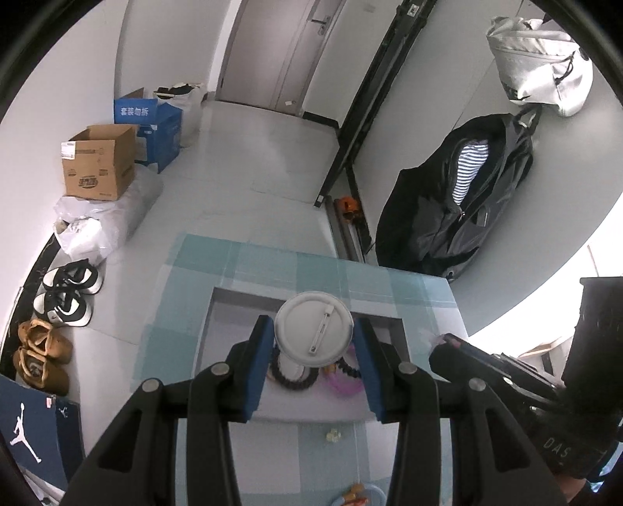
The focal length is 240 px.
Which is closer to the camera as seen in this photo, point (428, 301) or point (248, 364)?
point (248, 364)

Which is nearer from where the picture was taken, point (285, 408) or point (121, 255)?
point (285, 408)

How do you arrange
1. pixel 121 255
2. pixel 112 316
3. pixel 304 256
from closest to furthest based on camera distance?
1. pixel 304 256
2. pixel 112 316
3. pixel 121 255

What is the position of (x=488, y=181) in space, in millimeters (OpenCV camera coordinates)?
(325, -154, 333)

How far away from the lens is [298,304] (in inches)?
4.90

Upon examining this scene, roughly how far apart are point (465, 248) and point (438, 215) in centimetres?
9.4

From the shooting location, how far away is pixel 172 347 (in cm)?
18.7

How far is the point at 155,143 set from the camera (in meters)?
0.782

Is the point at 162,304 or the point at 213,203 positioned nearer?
the point at 162,304

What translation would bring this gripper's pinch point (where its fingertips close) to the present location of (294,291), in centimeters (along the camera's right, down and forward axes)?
(-2.0, -0.3, 14.9)

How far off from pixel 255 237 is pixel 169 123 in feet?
2.286

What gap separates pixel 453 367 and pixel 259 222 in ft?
2.996

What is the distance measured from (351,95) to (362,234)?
1.634 meters

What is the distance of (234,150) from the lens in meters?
1.241

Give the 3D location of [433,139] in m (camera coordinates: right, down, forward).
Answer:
(0.425, -0.439, 0.682)

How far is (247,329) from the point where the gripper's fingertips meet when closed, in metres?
0.116

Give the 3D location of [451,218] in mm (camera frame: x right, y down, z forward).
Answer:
(266, -88, 399)

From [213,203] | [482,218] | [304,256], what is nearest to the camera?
[304,256]

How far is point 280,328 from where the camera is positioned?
11.7cm

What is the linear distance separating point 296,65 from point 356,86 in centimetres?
58.1

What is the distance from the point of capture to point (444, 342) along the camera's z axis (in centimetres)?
12.4

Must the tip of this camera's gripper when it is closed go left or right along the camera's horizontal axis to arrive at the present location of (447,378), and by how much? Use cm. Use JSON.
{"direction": "right", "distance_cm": 7.4}

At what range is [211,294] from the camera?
17.4 centimetres

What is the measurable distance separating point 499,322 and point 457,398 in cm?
44.9

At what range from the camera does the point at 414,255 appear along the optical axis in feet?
1.546

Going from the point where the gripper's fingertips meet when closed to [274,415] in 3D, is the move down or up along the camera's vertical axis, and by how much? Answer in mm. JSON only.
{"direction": "down", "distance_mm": 99}

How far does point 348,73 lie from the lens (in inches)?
64.39
